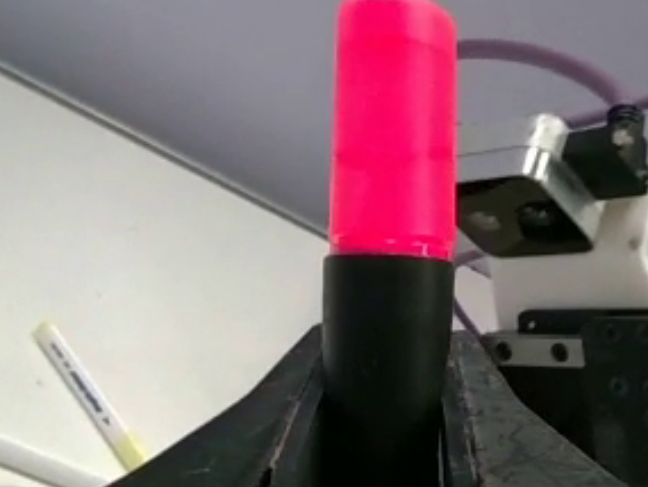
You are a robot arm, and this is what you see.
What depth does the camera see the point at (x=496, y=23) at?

Around 0.726 meters.

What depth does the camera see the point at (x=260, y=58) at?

Around 0.781 meters.

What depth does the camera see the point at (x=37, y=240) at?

Around 0.620 meters.

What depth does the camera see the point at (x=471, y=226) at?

Around 0.270 meters.

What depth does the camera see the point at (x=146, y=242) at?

Around 0.669 meters.

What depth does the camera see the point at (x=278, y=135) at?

Around 0.810 meters.

